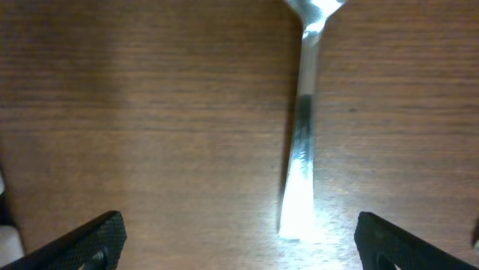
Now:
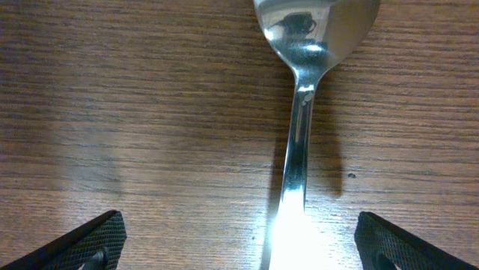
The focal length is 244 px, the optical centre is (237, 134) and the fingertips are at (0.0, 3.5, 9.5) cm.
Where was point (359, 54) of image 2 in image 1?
[357, 6]
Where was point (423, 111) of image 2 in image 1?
[413, 52]
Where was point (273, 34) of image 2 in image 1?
out of view
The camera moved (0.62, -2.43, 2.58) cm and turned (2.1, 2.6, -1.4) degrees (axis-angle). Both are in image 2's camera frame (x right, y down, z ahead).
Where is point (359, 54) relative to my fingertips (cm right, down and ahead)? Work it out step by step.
Same point in image 1: (357, 6)
Lens distortion: small
Without the rotation = (357, 6) rotated by (-2.1, -2.6, 1.4) degrees = (344, 22)
Parallax in y = 22 - 54 = -32 px
Pixels from centre = 22 - 134 = -112 px
Depth = (focal length × move down - pixels from centre × move ahead) / parallax = (244 × (-2.43) - (-112) × 2.58) / (-32) = (-592.92 - (-288.96)) / (-32) = -303.96 / (-32) = 9.5 cm
Right of the camera = (x - centre x) × depth / focal length = (359 - 237) × 9.5 / 244 = 4.8 cm
Down from the camera = (y - centre y) × depth / focal length = (54 - 134) × 9.5 / 244 = -3.1 cm
Offset = (right, down, depth) - fingertips = (4.8, -3.1, 9.5) - (0.0, 3.5, 9.5) = (4.8, -6.6, 0.0) cm
If I closed now, would that point be between the fingertips? no
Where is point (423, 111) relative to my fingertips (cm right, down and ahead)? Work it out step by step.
Same point in image 1: (413, 52)
Lens distortion: small
Without the rotation = (413, 52) rotated by (-2.1, -2.6, 1.4) degrees = (397, 68)
Parallax in y = 68 - 111 = -43 px
Pixels from centre = 68 - 134 = -66 px
Depth = (focal length × move down - pixels from centre × move ahead) / parallax = (244 × (-2.43) - (-66) × 2.58) / (-43) = (-592.92 - (-170.28)) / (-43) = -422.64 / (-43) = 9.8 cm
Right of the camera = (x - centre x) × depth / focal length = (423 - 237) × 9.8 / 244 = 7.5 cm
Down from the camera = (y - centre y) × depth / focal length = (111 - 134) × 9.8 / 244 = -0.9 cm
Offset = (right, down, depth) - fingertips = (7.5, -0.9, 9.8) - (0.0, 3.5, 9.5) = (7.5, -4.4, 0.3) cm
If I closed now, would that point be between the fingertips? no
